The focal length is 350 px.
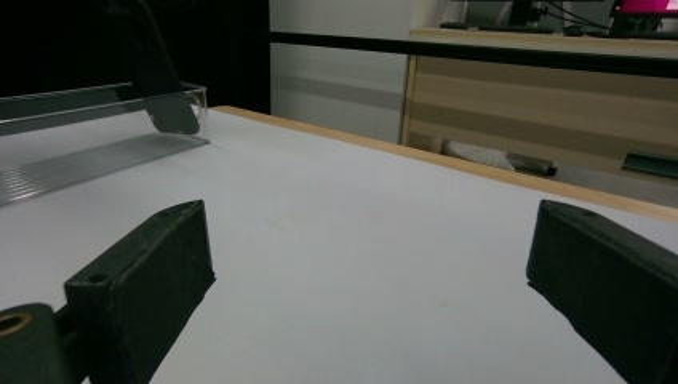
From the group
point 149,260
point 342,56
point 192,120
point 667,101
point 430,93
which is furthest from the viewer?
point 342,56

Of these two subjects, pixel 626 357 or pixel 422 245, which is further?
pixel 422 245

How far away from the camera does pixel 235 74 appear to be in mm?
1527

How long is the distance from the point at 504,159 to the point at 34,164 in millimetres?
1890

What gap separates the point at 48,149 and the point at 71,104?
0.109 metres

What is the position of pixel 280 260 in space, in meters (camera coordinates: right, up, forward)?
(-0.042, -0.050, 0.254)

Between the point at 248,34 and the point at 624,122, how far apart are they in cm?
142.3

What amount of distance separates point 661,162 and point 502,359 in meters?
1.328

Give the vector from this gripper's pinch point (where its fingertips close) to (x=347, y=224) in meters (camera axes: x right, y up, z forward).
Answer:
(-0.001, -0.022, 0.187)

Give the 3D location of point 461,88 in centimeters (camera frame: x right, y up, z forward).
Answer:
(48.4, 40.5, 136.5)

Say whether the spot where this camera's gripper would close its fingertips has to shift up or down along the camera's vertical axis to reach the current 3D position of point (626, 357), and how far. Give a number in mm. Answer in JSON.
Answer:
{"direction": "down", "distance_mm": 27}

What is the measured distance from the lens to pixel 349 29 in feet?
4.921

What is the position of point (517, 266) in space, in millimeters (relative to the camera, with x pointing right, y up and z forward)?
(132, -55, 254)

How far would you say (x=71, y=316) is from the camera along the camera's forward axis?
0.197 feet

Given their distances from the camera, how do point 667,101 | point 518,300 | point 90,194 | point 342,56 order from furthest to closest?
point 342,56
point 667,101
point 90,194
point 518,300

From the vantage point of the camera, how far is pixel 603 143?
117.0cm

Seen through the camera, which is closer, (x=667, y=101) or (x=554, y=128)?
(x=667, y=101)

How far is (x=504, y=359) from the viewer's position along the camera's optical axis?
0.184 metres

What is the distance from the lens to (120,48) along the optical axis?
1.345 ft

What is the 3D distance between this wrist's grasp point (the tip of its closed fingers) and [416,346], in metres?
0.116

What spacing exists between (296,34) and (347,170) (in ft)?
3.623

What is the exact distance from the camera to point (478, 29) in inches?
54.95

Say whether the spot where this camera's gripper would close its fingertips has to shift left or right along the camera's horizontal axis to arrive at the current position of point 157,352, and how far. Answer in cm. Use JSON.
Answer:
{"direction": "left", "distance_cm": 4.6}

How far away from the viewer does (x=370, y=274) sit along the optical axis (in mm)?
244

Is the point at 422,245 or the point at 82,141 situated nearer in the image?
the point at 422,245

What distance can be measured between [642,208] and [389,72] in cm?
123.0

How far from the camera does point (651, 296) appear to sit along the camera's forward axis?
0.064m
